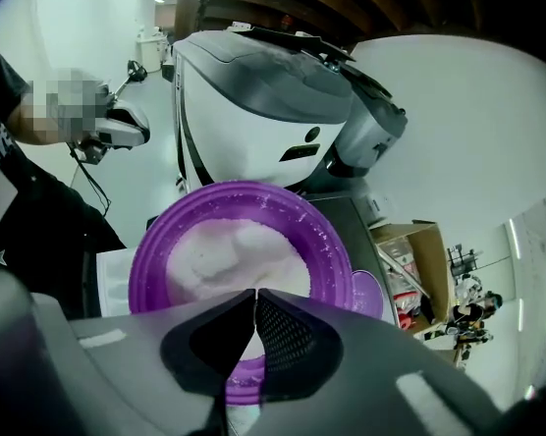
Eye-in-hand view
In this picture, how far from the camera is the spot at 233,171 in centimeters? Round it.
39 centimetres
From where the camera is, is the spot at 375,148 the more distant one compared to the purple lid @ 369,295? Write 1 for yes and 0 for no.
1
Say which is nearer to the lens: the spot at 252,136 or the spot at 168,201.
the spot at 252,136
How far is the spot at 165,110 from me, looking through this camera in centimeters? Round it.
142 centimetres
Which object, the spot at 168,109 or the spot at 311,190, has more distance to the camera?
the spot at 168,109
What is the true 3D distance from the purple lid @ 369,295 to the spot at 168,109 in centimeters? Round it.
256 centimetres
